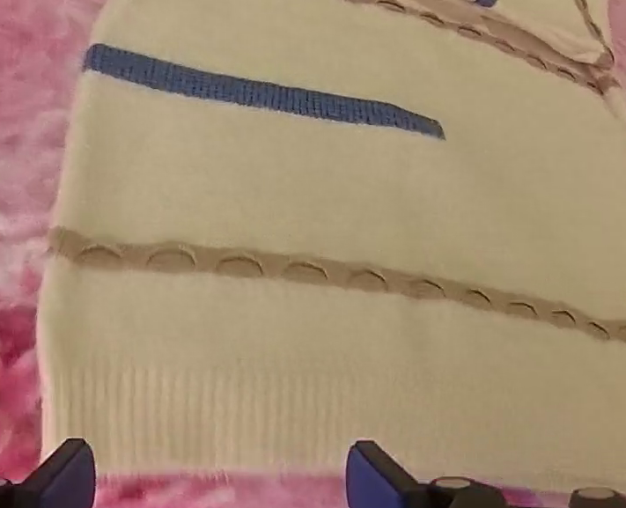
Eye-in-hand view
Could you work out the distance between the point at 341,40 and the point at 378,380, in inches?
The distance is about 8.8 in.
From where this photo was taken, how far away is the point at 440,242, in inches?
Approximately 15.1 in.
If I'm looking through this camera, how far away is the point at 574,133, in inches?
The camera is 18.9 in from the point at 574,133.
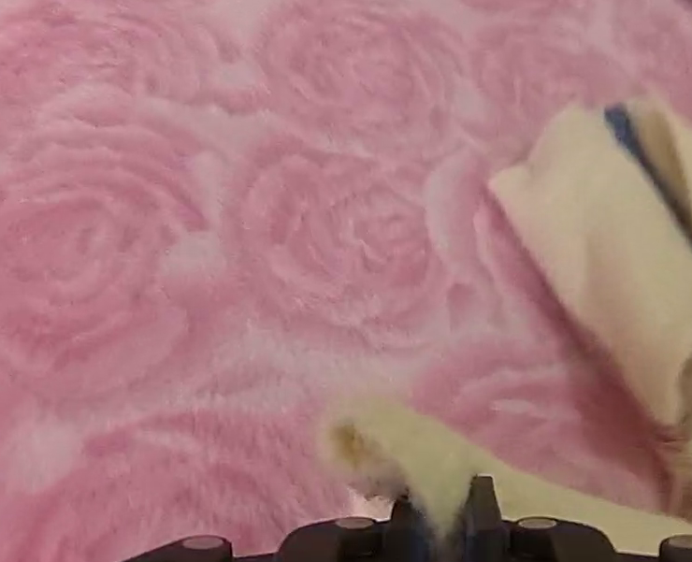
Could you work out the distance between the point at 505,81 and the point at 600,135, in inches?
The distance is about 3.2 in.
From where this photo was taken, how far away is the point at 382,136, in inches?
Approximately 13.0 in.
If I'm looking through this camera, how far away is the point at 16,433, in inches?
The camera is 7.8 in from the point at 16,433.
